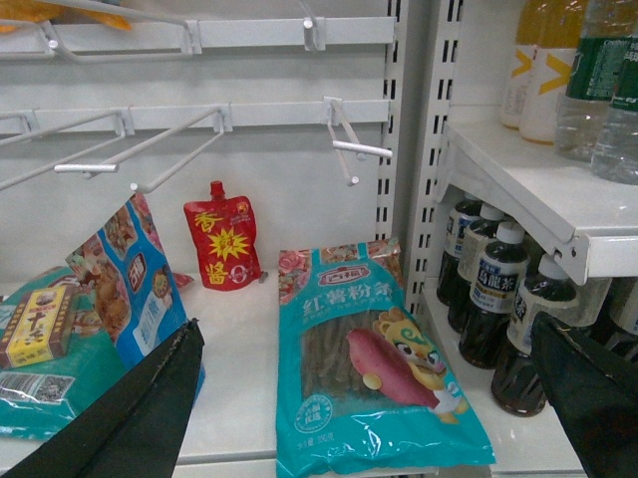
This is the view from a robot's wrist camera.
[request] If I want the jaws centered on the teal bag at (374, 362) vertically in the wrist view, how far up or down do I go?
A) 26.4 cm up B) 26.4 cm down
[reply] B
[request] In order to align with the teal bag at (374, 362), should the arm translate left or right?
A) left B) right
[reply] B
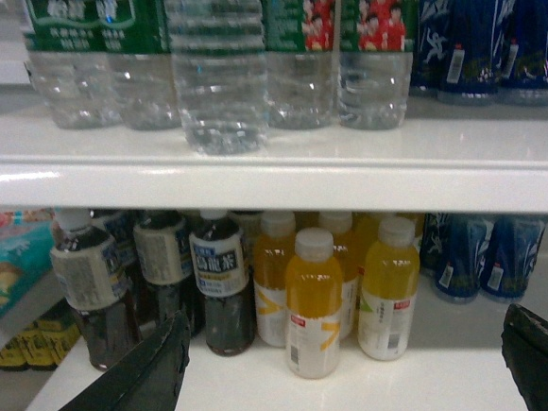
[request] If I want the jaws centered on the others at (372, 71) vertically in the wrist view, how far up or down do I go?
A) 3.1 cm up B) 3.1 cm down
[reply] A
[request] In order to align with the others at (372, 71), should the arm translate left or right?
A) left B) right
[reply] B
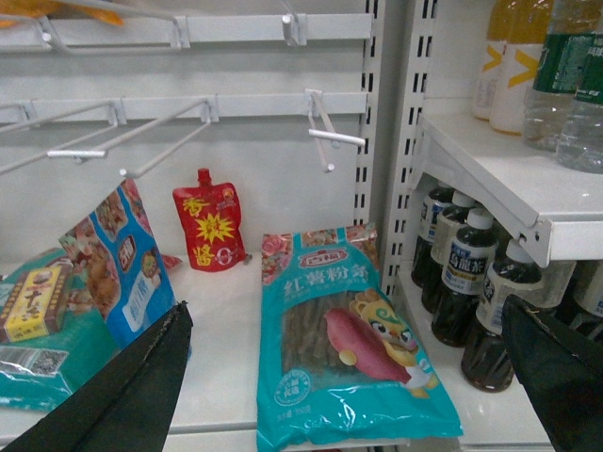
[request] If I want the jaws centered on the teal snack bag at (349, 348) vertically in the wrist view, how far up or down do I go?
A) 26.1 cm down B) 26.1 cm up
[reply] A
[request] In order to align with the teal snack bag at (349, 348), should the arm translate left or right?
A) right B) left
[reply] A
